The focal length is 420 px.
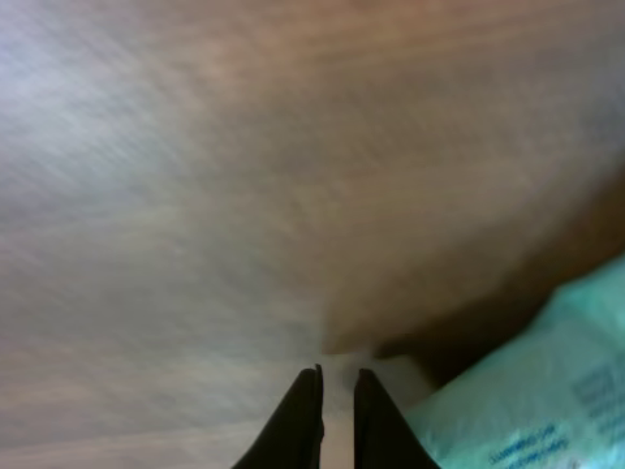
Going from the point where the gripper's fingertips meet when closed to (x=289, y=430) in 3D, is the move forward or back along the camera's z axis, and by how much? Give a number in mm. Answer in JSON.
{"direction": "back", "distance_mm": 29}

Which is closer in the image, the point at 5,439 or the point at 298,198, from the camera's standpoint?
the point at 298,198

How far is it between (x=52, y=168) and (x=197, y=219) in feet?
0.113

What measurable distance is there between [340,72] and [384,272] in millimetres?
45

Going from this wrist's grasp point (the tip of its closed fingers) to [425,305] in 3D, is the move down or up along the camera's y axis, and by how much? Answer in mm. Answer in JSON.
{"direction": "up", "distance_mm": 18}

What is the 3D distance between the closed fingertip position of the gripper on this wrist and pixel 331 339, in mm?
14

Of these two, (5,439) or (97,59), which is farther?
(5,439)

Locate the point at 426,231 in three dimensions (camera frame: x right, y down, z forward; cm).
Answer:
(2.6, -0.1, 9.4)

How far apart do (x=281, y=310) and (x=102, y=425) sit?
0.065m

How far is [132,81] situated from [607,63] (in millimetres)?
97

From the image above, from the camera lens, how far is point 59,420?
12.3 cm

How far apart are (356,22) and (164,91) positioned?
1.66 inches

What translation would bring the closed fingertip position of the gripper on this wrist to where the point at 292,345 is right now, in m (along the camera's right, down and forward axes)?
(-0.011, -0.006, 0.013)

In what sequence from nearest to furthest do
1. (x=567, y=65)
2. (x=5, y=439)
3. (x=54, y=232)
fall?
1. (x=567, y=65)
2. (x=54, y=232)
3. (x=5, y=439)

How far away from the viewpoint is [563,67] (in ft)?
0.265

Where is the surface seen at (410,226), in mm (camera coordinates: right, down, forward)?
(22, -2, 94)

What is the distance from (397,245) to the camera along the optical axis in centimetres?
9.6

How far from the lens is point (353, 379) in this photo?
0.356 feet

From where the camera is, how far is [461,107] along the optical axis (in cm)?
8.5

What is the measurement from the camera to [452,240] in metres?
0.094

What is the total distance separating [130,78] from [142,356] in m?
0.068

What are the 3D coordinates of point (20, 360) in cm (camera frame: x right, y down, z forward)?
(-7.8, 3.4, 11.7)

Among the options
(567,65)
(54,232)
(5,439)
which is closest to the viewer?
(567,65)

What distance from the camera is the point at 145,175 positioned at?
9.7 centimetres

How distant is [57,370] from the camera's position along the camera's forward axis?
0.384 ft

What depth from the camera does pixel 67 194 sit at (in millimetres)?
101
